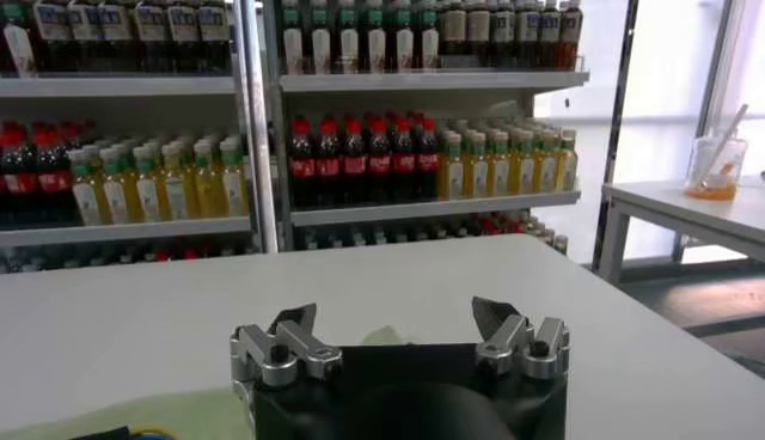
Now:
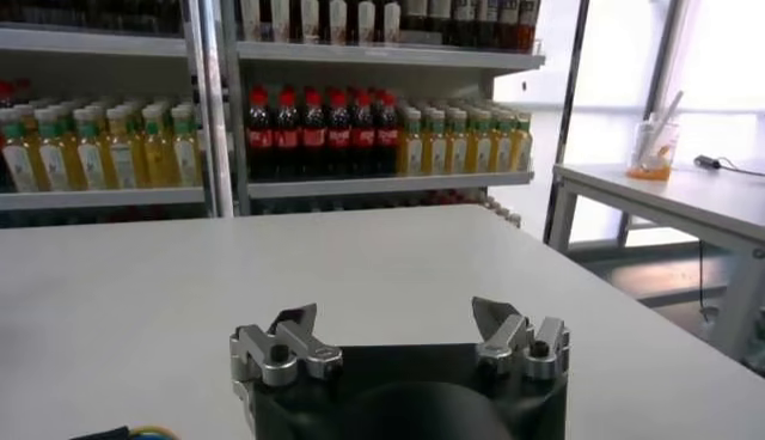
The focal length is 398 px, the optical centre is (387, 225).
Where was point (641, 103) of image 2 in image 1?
[695, 110]
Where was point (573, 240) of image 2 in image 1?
[627, 257]
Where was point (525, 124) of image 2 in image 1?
[569, 143]
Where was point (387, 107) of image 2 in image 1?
[427, 131]
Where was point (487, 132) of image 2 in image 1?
[529, 152]
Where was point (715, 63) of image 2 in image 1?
out of view
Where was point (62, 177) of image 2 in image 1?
[123, 211]
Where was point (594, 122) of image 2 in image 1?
[645, 135]
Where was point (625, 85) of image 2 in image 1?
[677, 91]
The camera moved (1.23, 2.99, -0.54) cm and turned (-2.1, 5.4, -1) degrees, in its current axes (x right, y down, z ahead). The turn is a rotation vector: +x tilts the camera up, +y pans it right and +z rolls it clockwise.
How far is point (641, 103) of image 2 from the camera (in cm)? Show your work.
Same point in image 1: (695, 110)
Lens distortion: small
Without the rotation = (695, 110) rotated by (2.1, -5.4, 1) degrees = (644, 107)
Parallax in y = 107 - 103 = 4 px, too small to triangulate
Estimated depth: about 209.6 cm
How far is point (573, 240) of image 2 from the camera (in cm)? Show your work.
Same point in image 1: (627, 257)
Lens distortion: small
Without the rotation = (627, 257) rotated by (2.1, -5.4, 1) degrees = (578, 245)
Parallax in x = 578 - 573 = 5 px, too small to triangulate
Estimated depth: about 233.0 cm
